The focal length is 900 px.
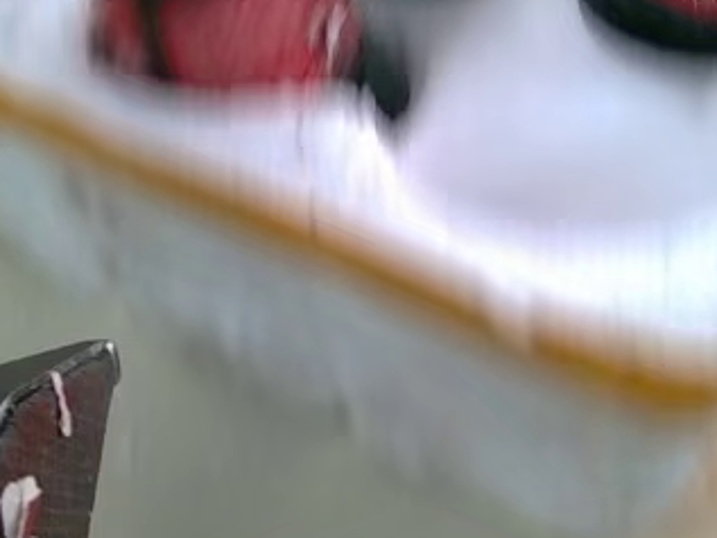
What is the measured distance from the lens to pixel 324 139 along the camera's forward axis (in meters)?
0.15

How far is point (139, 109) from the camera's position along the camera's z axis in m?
0.16

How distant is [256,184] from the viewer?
0.474ft

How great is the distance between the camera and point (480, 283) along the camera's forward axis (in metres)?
0.12

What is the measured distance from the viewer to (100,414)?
0.09 m

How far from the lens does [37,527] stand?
0.07 meters

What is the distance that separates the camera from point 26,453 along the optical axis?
0.236 feet
